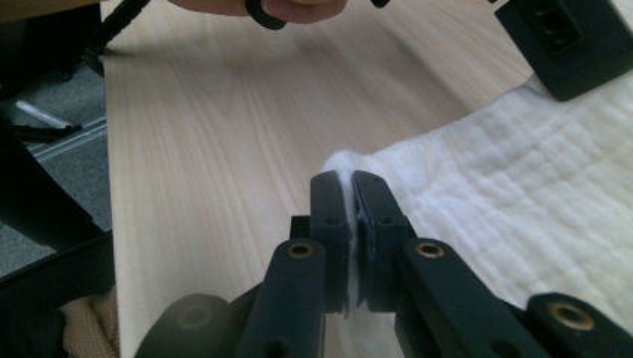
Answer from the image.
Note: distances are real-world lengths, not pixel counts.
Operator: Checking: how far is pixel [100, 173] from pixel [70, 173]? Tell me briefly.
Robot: approx 4.4 inches
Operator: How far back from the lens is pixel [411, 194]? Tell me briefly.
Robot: I'd say 5.0 inches.
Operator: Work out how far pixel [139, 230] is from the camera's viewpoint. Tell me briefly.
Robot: Maybe 6.1 inches.
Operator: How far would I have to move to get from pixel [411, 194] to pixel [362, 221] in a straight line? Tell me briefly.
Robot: Around 2.0 inches, point to point.
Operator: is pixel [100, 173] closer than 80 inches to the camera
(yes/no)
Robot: yes
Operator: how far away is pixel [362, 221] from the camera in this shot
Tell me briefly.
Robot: Looks like 3.3 inches.
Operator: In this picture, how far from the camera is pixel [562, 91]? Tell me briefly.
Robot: Close to 5.1 inches.
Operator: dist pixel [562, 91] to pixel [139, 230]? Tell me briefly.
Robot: 7.7 inches or so.
